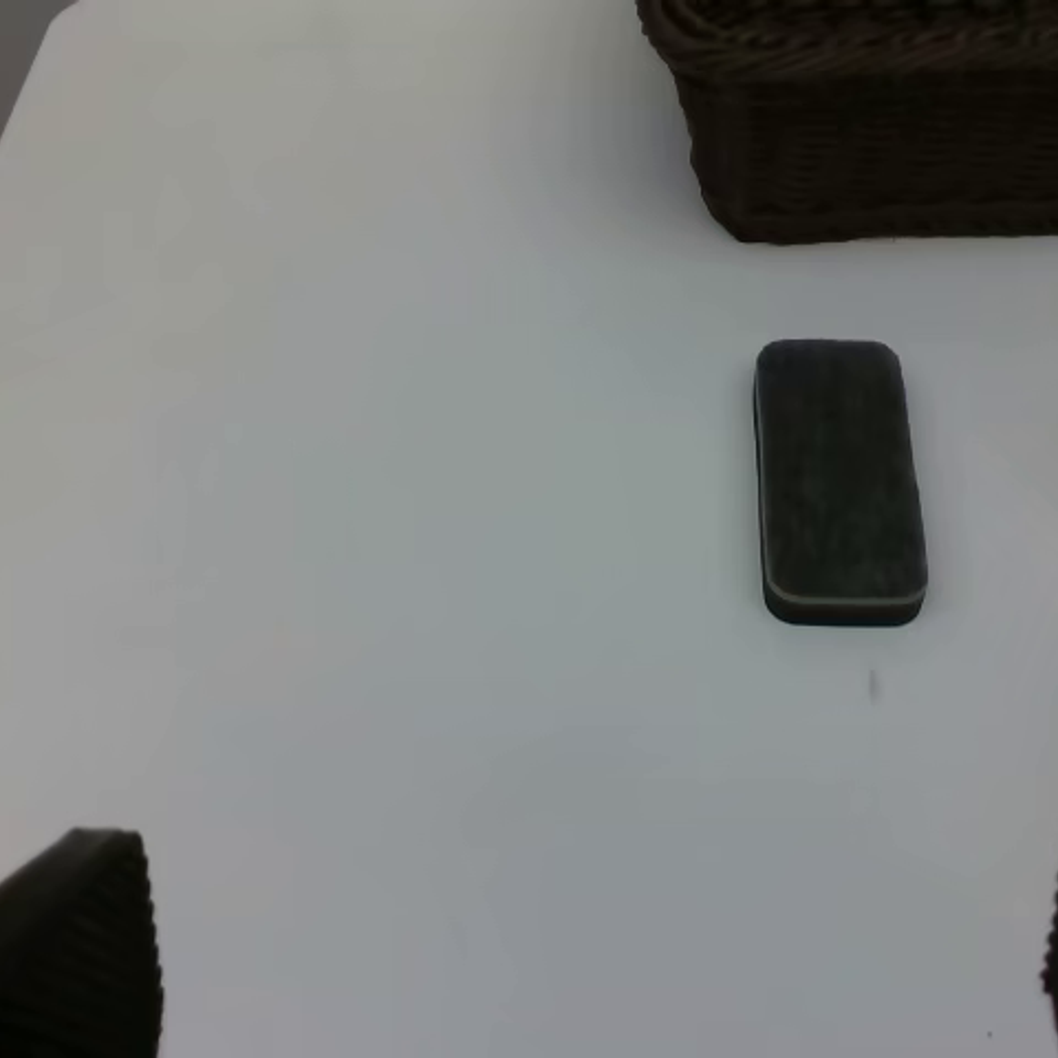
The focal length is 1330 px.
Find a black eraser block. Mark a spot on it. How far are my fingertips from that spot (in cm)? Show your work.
Where the fingertips would meet: at (603, 864), depth ≈ 12.4 cm
Black eraser block: at (840, 483), depth ≈ 43.7 cm
Forward = object depth - fingertip depth = 43.7 - 12.4 = 31.3 cm
Right of the fingertips ≈ 8.6 cm
Down from the fingertips ≈ -4.8 cm
Total distance = √(forward² + right² + down²) = √(31.3² + 8.6² + (-4.8)²) = 32.8 cm
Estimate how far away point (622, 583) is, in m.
0.436
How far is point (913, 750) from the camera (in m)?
0.400
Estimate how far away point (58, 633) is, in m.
0.431
